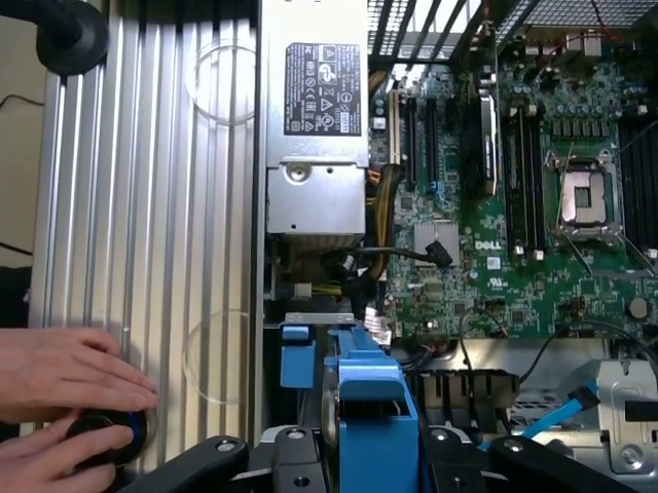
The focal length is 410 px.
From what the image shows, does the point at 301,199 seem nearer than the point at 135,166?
Yes

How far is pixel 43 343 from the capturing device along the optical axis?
353 millimetres

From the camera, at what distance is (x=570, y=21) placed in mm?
391

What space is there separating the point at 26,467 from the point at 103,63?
0.40 meters

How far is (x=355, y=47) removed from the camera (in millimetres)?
270

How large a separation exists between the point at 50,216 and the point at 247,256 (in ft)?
0.70

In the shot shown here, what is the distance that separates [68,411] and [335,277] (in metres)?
0.27

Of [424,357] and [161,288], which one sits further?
[161,288]

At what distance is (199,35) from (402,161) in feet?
0.88

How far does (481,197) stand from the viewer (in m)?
0.36

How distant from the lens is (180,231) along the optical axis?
429 millimetres

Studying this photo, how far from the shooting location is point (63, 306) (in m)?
0.42

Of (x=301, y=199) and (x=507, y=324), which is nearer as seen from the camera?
(x=301, y=199)

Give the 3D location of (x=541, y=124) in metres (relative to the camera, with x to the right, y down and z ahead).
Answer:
(0.223, -0.133, 0.420)

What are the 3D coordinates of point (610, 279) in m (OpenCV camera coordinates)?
(0.290, 0.029, 0.411)

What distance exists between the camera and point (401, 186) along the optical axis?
1.357ft

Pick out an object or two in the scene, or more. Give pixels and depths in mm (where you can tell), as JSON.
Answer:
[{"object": "dark round knob", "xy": [126, 444], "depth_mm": 367}, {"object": "labelled power supply", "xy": [314, 92], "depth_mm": 265}, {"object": "disk", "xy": [372, 395]}, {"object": "ribbed silver panel", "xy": [154, 205], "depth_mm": 431}]

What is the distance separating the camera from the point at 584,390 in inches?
11.24
